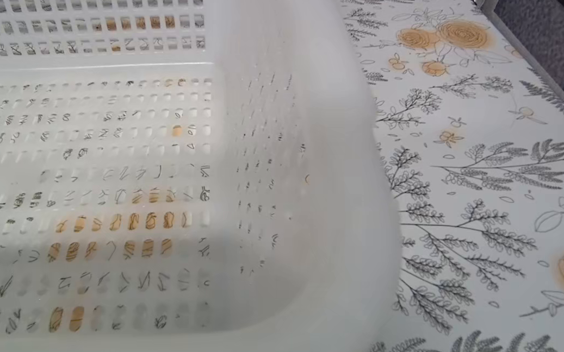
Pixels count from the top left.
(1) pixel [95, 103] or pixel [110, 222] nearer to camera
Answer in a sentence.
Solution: Measured from the camera, the closer of pixel [95, 103] and pixel [110, 222] is pixel [110, 222].
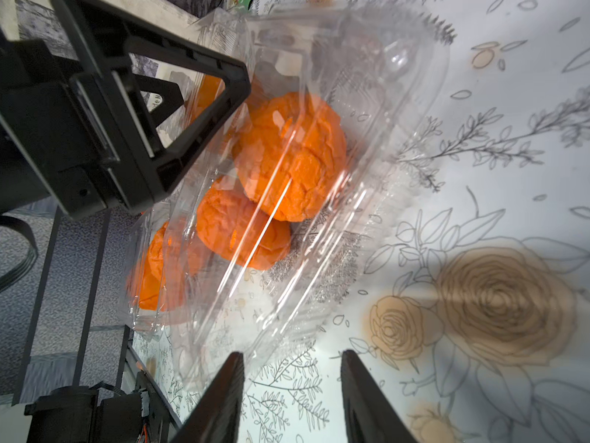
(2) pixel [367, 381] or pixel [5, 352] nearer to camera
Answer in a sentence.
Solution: Measured from the camera, the closer of pixel [367, 381] and pixel [5, 352] is pixel [367, 381].
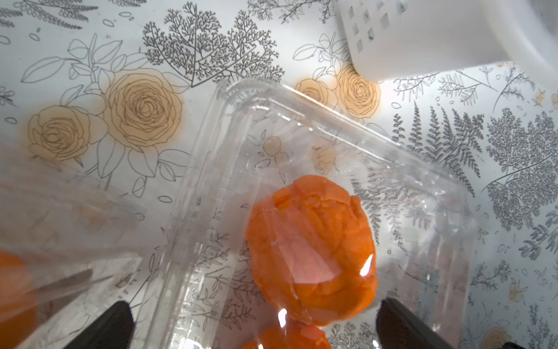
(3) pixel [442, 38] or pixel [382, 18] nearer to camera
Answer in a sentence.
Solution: Measured from the camera, the closer of pixel [442, 38] and pixel [382, 18] is pixel [442, 38].
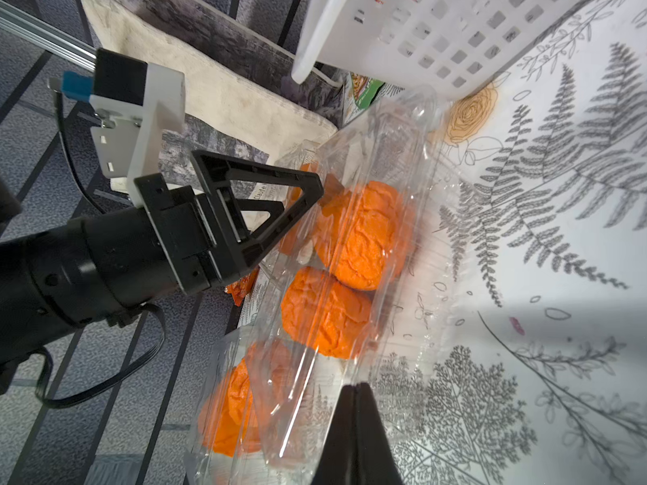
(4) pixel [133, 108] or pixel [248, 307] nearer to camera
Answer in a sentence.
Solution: Measured from the camera, the closer of pixel [133, 108] and pixel [248, 307] is pixel [133, 108].
